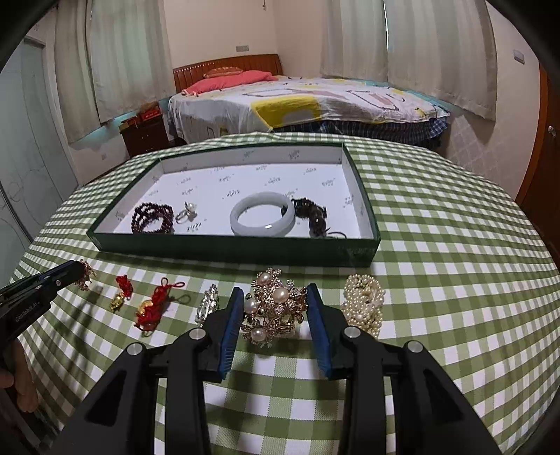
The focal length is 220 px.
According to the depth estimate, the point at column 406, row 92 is 1054 mm from the camera.
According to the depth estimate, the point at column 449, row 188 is 257 mm from the camera.
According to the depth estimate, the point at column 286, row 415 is 98 mm from the camera.
